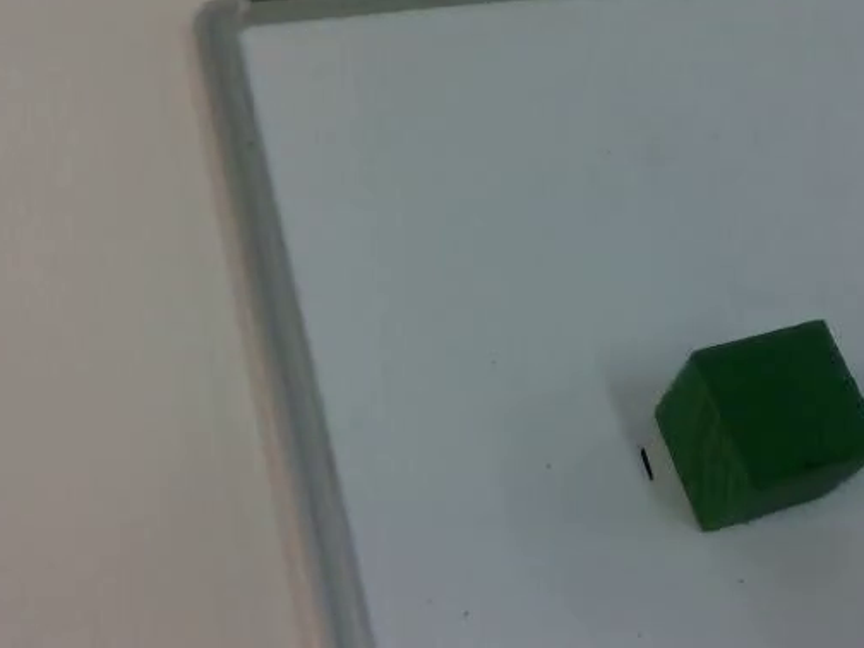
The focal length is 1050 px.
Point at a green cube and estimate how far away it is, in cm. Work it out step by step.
Location: (765, 422)
Edge pixels: (672, 459), (856, 384)
Apparent size = √((856 − 672)² + (459 − 384)²) = 199 px
True size ≈ 6.7 cm
Distance from the camera = focal length × true size / apparent size = 1050 × 6.7 / 199 = 35.4 cm
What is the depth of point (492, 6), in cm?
47.1
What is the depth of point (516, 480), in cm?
36.5
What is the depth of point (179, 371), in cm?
36.3
